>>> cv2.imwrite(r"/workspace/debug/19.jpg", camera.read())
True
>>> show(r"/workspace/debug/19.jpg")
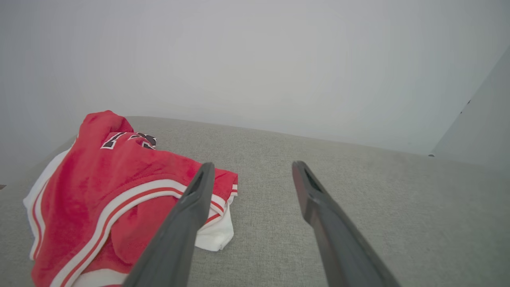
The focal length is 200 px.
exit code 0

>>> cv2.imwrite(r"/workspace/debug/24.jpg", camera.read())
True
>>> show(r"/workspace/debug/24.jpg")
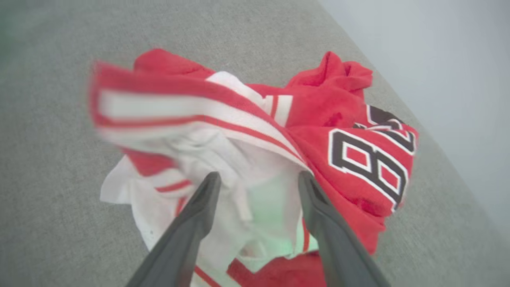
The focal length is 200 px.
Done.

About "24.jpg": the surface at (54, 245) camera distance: 13 centimeters.
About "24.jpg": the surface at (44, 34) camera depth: 19 centimeters.
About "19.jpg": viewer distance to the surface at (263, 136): 42 centimeters.
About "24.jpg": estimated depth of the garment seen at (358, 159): 11 centimeters.
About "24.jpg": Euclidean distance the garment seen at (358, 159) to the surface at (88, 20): 28 centimeters.
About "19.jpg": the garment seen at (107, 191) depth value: 17 centimeters.
